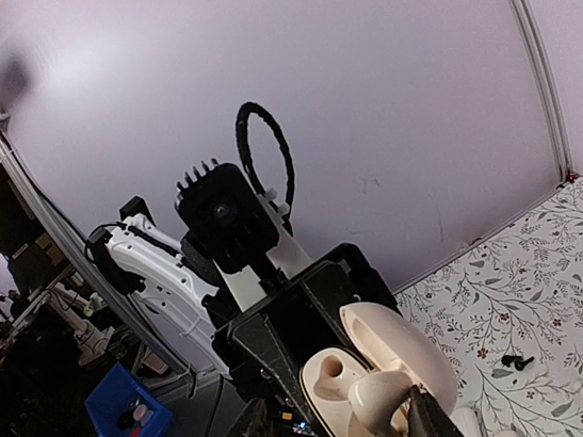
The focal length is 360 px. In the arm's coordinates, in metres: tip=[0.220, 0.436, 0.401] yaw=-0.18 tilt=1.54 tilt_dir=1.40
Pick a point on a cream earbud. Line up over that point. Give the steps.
Cream earbud: at (378, 397)
Going straight down, the gripper lands at: (355, 429)
Gap right in the picture ≈ 0.012 m
Gap up in the picture ≈ -0.001 m
Picture right, in the arm's axes = (cos(yaw), sin(yaw)) = (cos(-0.18), sin(-0.18)) = (0.984, -0.179)
Picture up, in the arm's axes = (-sin(yaw), cos(yaw)) = (0.179, 0.984)
Move = gap right × picture right + gap up × picture up = 0.012 × (0.984, -0.179) + (-0.001) × (0.179, 0.984) = (0.012, -0.003) m
Goal = tip + move = (0.220, 0.436) + (0.012, -0.003) = (0.232, 0.433) m
Length of the move = √(0.012² + (-0.003)²) = 0.012 m
Lined up before the move (within 0.02 m)? 0.012 < 0.02, so yes
